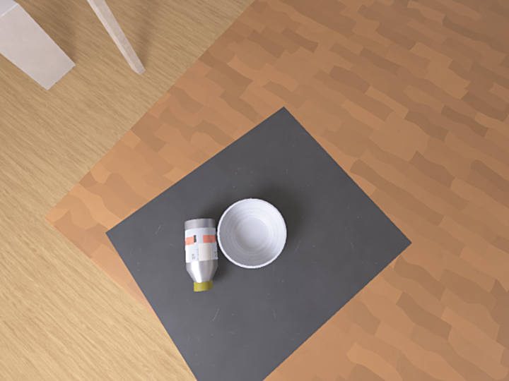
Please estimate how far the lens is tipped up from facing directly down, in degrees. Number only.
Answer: 15
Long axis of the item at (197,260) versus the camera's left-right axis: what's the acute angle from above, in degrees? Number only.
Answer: 84
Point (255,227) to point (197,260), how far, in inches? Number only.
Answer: 5
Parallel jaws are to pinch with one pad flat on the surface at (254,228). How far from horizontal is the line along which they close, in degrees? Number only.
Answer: 90
